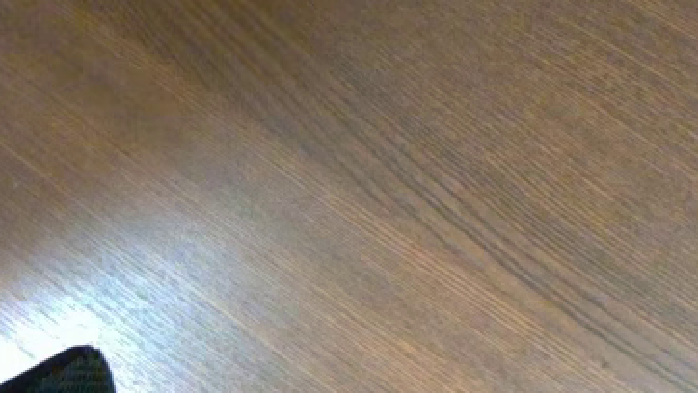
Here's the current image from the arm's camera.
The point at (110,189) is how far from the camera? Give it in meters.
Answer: 0.370 m
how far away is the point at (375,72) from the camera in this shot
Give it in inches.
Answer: 12.2 in
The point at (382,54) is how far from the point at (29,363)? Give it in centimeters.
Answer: 28.5 cm
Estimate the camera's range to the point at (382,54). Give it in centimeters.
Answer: 30.8 cm
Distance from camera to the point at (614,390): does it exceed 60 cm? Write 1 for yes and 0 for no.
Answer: 0
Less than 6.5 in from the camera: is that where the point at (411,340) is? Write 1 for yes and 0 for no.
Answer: 0
